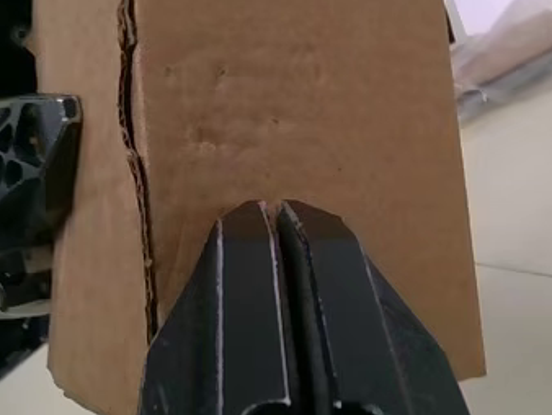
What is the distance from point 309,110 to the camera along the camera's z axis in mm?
111

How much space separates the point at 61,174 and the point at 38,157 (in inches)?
0.69

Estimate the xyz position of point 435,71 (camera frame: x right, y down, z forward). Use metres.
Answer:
(0.031, -0.027, 0.129)

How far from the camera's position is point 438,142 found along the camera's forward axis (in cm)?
12.9

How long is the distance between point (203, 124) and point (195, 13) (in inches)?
0.70

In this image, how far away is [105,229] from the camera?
0.380 ft

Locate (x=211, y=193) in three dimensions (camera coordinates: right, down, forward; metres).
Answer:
(-0.011, -0.002, 0.100)

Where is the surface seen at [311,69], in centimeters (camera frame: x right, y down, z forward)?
(0.6, -2.4, 11.2)

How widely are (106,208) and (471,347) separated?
0.076 metres

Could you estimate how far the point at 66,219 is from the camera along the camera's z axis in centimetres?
14.6

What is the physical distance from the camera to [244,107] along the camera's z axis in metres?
0.105

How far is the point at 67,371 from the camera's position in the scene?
0.145 m

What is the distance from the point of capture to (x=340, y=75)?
0.115 metres

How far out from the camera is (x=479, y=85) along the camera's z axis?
0.621 m

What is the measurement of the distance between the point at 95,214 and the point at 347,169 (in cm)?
4.9

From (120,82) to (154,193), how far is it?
0.066ft

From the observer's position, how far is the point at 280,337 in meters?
0.065
